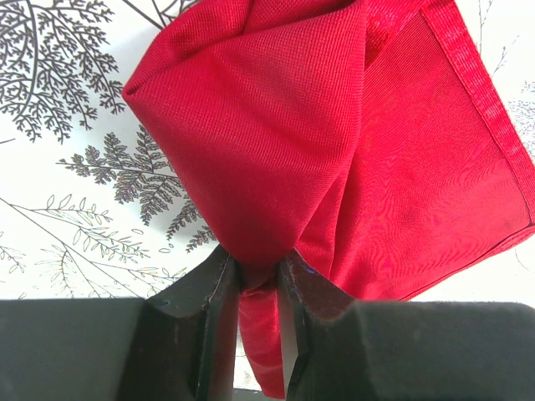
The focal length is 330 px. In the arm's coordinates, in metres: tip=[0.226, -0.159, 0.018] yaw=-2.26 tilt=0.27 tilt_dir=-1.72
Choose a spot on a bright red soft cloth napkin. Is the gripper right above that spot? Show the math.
Bright red soft cloth napkin: pixel (338, 129)
Where the gripper would land: (257, 243)
Offset right in the picture ≈ 0.024 m
Offset up in the picture ≈ 0.062 m
Picture right, in the arm's axes = (cos(yaw), sin(yaw)) = (cos(-2.26), sin(-2.26)) = (-0.636, -0.772)
Picture up, in the arm's axes = (-sin(yaw), cos(yaw)) = (0.772, -0.636)
Move = offset right × picture right + offset up × picture up = 0.024 × (-0.636, -0.772) + 0.062 × (0.772, -0.636) = (0.033, -0.058) m
Target = tip + move = (0.226, -0.159) + (0.033, -0.058) = (0.259, -0.217) m
Distance to move = √(0.033² + (-0.058)²) = 0.067 m
Lined up (within 0.02 m)? 0.067 ≥ 0.02, so no
